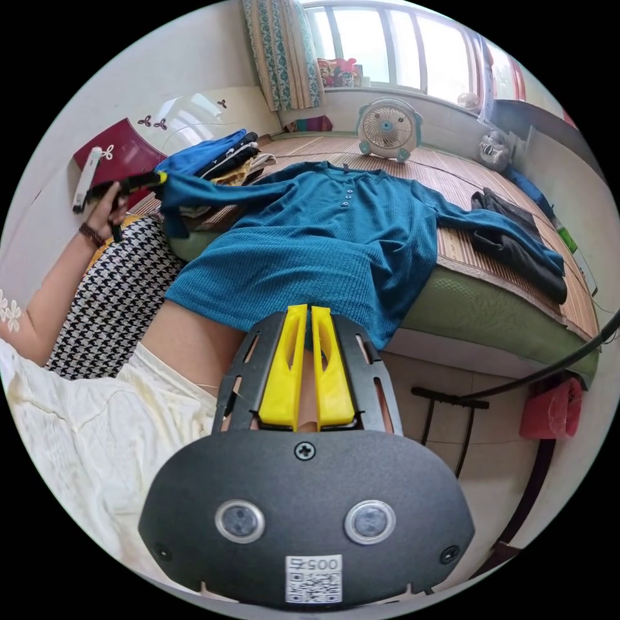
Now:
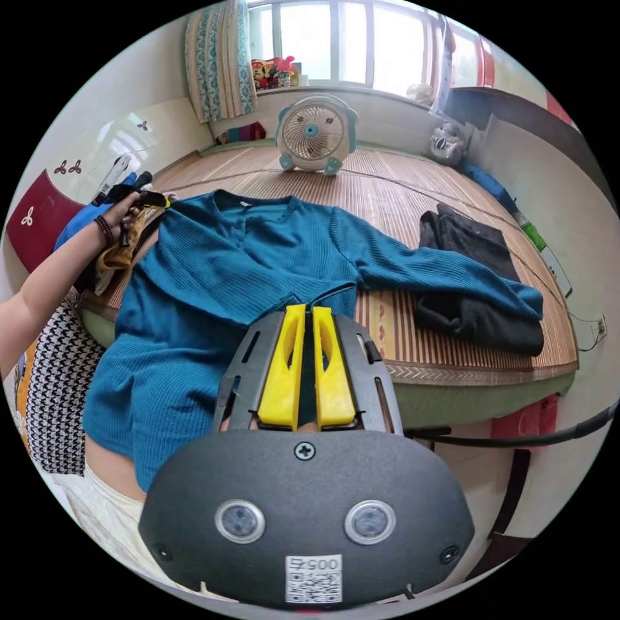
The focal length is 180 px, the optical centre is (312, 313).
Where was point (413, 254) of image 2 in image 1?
[467, 213]
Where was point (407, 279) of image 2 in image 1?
[466, 220]
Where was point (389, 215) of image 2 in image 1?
[449, 192]
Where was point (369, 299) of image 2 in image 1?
[442, 231]
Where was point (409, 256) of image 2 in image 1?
[465, 214]
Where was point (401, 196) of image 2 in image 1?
[456, 183]
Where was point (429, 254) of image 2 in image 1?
[479, 211]
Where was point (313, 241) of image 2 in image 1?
[401, 197]
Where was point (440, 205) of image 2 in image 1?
[485, 189]
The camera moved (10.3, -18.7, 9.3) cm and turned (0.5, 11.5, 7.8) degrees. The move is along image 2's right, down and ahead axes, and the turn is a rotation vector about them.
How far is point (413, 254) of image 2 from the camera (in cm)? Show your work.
Match in image 1: (467, 213)
Lens distortion: too large to triangulate
Depth ~ 28.7 cm
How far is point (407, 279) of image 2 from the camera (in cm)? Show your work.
Match in image 1: (466, 220)
Lens distortion: too large to triangulate
Depth ~ 23.8 cm
